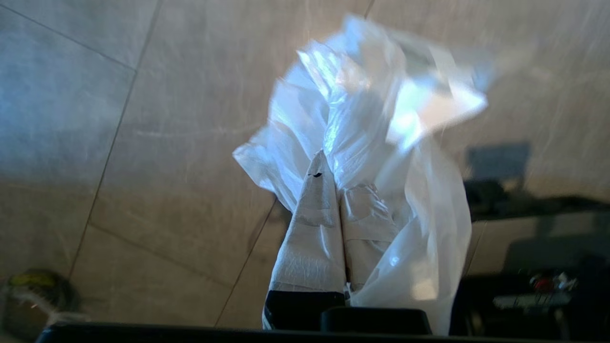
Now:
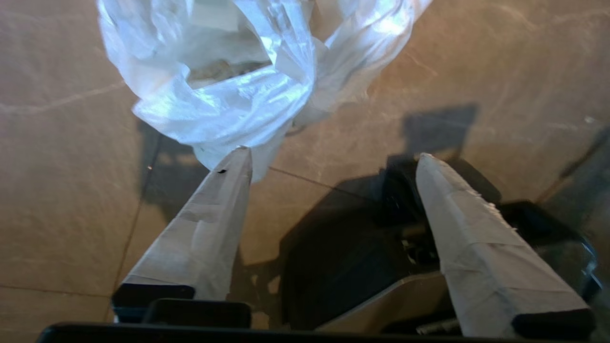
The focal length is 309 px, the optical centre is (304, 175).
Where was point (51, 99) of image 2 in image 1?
[245, 130]
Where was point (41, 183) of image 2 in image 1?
[224, 184]
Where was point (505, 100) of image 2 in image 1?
[554, 138]
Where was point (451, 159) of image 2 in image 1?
[516, 188]
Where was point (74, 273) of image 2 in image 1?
[220, 259]
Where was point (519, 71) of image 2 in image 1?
[559, 116]
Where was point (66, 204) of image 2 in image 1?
[232, 200]
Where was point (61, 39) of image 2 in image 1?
[260, 98]
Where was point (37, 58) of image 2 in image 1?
[246, 108]
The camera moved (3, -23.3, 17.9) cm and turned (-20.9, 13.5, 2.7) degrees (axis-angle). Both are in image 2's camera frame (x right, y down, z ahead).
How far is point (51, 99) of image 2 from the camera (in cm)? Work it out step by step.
In image 1: (245, 130)
Lens distortion: small
Corrected for the turn = (245, 130) rotated by (20.9, -13.5, -2.7) degrees = (143, -2)
Shift in y = -2 - 99 = -101 px
Pixels from centre = -2 - 175 = -177 px
Depth = (focal length * move down - pixels from centre * move ahead) / shift = (309 * (-23.3) - (-177) * 17.9) / (-101) = (-7199.7 - (-3168.3)) / (-101) = -4031.4 / (-101) = 39.9 cm
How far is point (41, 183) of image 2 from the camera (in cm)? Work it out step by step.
In image 1: (224, 184)
Lens distortion: small
Corrected for the turn = (224, 184) rotated by (20.9, -13.5, -2.7) degrees = (129, 68)
Shift in y = 68 - 183 = -115 px
Pixels from centre = 68 - 175 = -107 px
Depth = (focal length * move down - pixels from centre * move ahead) / shift = (309 * (-23.3) - (-107) * 17.9) / (-115) = (-7199.7 - (-1915.3)) / (-115) = -5284.4 / (-115) = 46.0 cm
